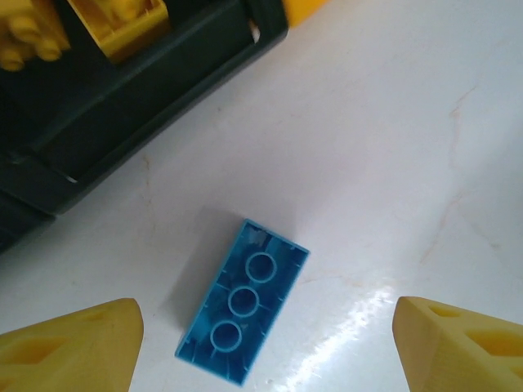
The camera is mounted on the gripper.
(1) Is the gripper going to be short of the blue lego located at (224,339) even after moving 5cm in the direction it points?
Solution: no
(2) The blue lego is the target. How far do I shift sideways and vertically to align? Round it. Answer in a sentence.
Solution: To face the blue lego head-on, the hand should translate 2cm left and 4cm down.
